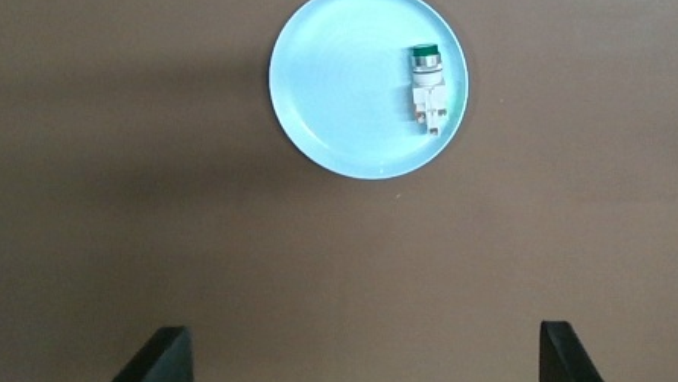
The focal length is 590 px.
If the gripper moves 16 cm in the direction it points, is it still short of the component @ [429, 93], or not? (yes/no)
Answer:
yes
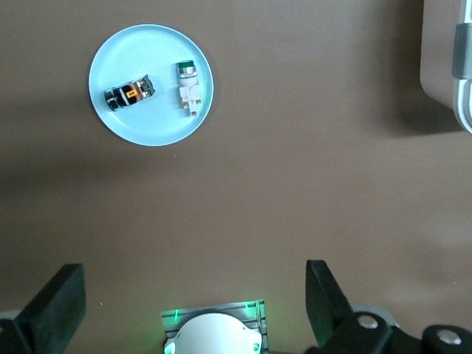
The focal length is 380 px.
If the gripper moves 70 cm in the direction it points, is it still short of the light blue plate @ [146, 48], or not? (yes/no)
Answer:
no
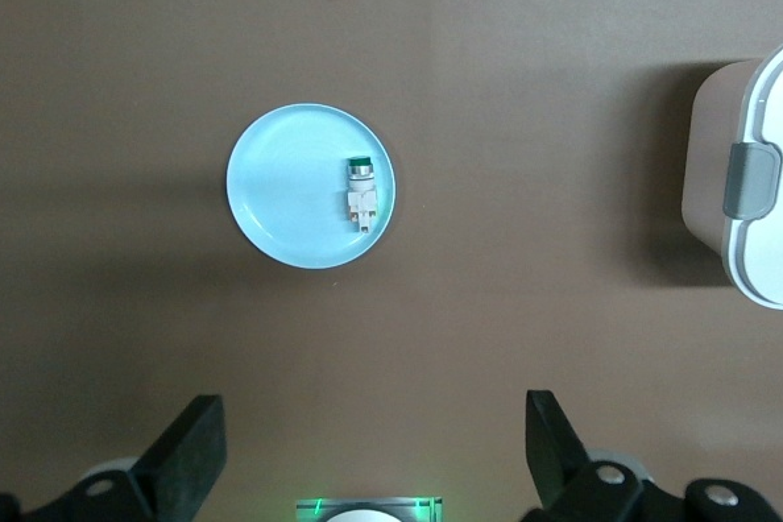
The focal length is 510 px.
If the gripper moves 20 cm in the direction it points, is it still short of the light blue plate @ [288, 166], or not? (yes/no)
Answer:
yes
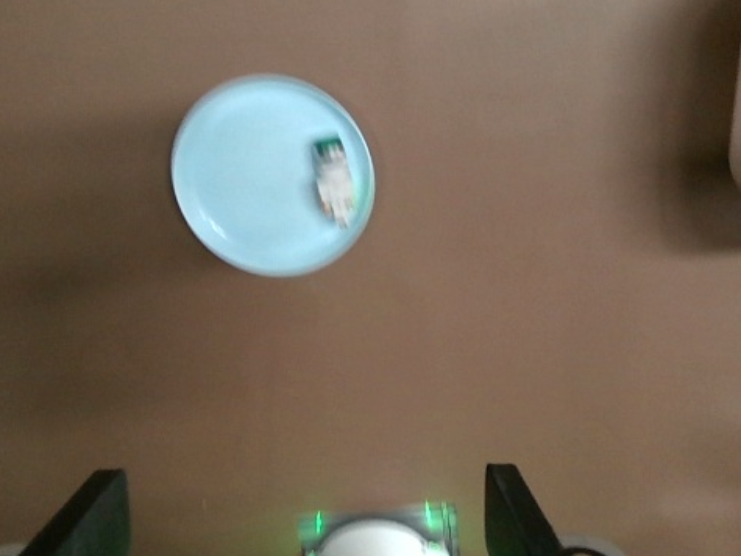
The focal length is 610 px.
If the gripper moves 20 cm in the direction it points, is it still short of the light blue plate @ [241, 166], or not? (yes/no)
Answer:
yes
